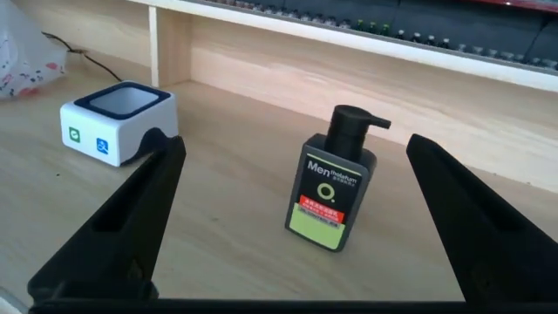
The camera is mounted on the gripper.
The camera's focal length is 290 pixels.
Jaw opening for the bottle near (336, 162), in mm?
63mm
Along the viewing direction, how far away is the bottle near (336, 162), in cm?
24.6cm
